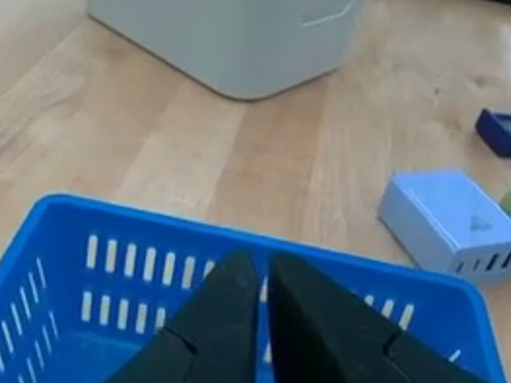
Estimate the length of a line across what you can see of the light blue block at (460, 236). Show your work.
True size ≈ 7.1 cm
Opposite edges: (397, 174), (503, 279)
Size in pixels = √((503 - 397)² + (279 - 174)²) = 149 px
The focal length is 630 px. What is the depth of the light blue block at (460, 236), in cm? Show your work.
Distance from the camera = focal length · true size / size in pixels = 630 · 7.1 / 149 = 30.0 cm
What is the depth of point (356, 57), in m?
0.512
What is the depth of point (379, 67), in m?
0.504
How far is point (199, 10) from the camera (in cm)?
39.6
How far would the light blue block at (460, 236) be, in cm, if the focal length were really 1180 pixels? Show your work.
Distance from the camera = focal length · true size / size in pixels = 1180 · 7.1 / 149 = 56.2 cm
